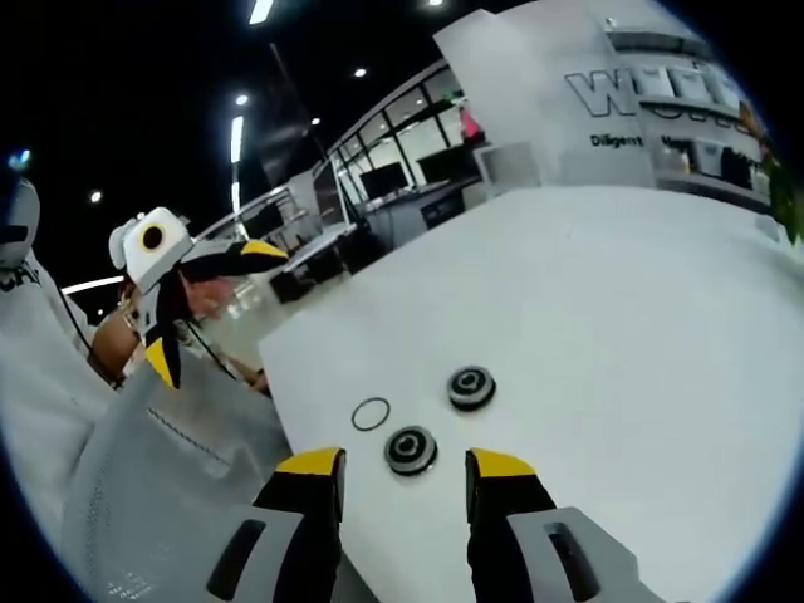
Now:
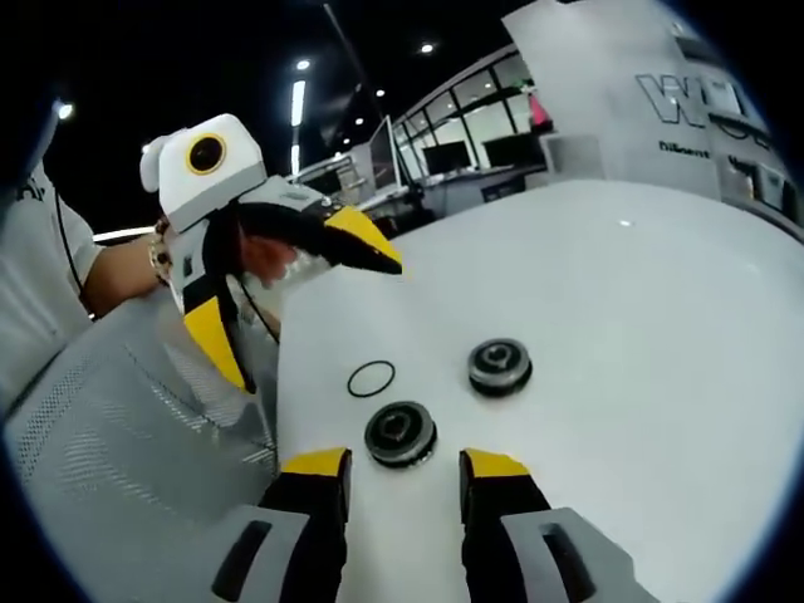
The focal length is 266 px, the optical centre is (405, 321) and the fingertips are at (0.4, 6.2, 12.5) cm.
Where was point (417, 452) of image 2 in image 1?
[427, 461]
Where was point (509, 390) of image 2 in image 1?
[481, 404]
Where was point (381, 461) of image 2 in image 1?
[398, 472]
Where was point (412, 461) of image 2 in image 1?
[424, 469]
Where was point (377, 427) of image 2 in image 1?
[393, 448]
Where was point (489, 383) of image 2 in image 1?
[466, 402]
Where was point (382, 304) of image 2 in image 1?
[357, 345]
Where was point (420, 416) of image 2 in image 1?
[423, 435]
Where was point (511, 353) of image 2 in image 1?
[479, 377]
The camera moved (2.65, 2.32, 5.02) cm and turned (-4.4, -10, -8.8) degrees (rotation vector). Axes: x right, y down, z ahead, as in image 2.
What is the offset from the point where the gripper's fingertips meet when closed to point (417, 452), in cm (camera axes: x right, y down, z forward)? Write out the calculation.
In image 1: (427, 461)
Lens distortion: small
Corrected for the turn = (427, 461) rotated by (4.4, 10, 8.8) degrees = (453, 444)
Disparity in x = 453 − 417 = 36 px
Pixels from centre = 453 − 405 = 48 px
Depth = (focal length × move right − pixels from centre × move ahead) / disparity = (266 × 2.65 − 48 × 5.02) / 36 = (704.9 − 240.96) / 36 = 463.94 / 36 = 12.9 cm
Right of the camera ≈ 0.6 cm
Down from the camera ≈ 6.9 cm
Offset = (right, down, depth) − fingertips = (0.6, 6.9, 12.9) − (0.4, 6.2, 12.5) = (0.2, 0.7, 0.4) cm
Is that point where the fingertips would close? yes
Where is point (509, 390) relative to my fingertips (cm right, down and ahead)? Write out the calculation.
In image 1: (481, 404)
Lens distortion: too large to triangulate
Depth by eye ≈ 15.2 cm
Right of the camera ≈ 6.5 cm
Down from the camera ≈ 4.2 cm
Offset = (right, down, depth) − fingertips = (6.5, 4.2, 15.2) − (0.4, 6.2, 12.5) = (6.1, -2.0, 2.7) cm
Is that point where the fingertips would close? no
